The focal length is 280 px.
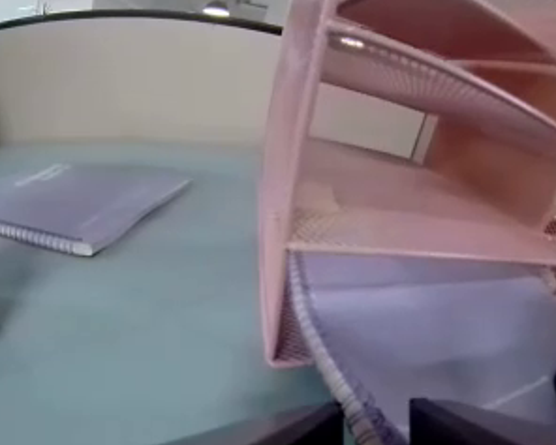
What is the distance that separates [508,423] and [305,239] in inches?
4.08

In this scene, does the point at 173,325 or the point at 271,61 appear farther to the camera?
the point at 271,61

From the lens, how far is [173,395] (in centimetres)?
13.2

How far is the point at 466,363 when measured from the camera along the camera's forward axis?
0.106 m

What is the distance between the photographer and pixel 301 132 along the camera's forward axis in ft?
0.365

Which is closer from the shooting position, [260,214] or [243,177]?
[260,214]

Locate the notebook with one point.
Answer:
(446, 335)

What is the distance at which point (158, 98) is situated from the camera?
580mm

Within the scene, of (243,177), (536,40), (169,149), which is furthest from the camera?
(169,149)

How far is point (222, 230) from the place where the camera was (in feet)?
0.954

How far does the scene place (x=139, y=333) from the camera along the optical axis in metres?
0.167

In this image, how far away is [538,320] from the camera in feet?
0.416

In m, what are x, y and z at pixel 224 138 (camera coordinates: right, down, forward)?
(-0.119, -0.183, 0.633)

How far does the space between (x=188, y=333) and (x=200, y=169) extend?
0.322m

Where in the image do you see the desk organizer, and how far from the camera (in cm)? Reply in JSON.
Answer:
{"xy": [457, 72], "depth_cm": 8.2}

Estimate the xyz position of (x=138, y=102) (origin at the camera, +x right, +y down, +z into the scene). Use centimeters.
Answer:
(-29.4, -24.7, 57.8)

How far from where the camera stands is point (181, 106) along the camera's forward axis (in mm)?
594

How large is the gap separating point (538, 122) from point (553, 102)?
182 mm

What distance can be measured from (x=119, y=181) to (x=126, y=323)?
25.0cm
